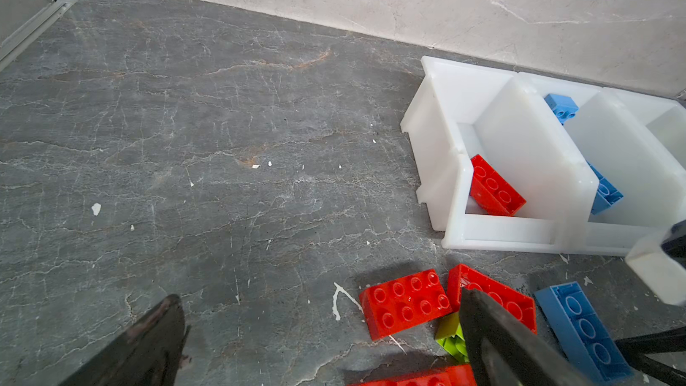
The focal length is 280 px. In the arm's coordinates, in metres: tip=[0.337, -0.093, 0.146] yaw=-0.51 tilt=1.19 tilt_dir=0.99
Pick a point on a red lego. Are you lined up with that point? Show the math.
Red lego: at (495, 186)
Spot straight below the gripper: (287, 371)
Error right in the picture ≈ 0.199 m
Error up in the picture ≈ 0.144 m
Picture right, in the arm's axes = (cos(yaw), sin(yaw)) = (cos(-0.51), sin(-0.51)) = (0.873, -0.488)
Picture up, in the arm's axes = (-sin(yaw), cos(yaw)) = (0.488, 0.873)
Move = error right × picture right + error up × picture up = 0.199 × (0.873, -0.488) + 0.144 × (0.488, 0.873) = (0.244, 0.029) m
Target = tip + move = (0.337, -0.093) + (0.244, 0.029) = (0.581, -0.064) m
Length of the move = √(0.244² + 0.029²) = 0.246 m
Lined up (within 0.02 m)? 0.246 ≥ 0.02, so no
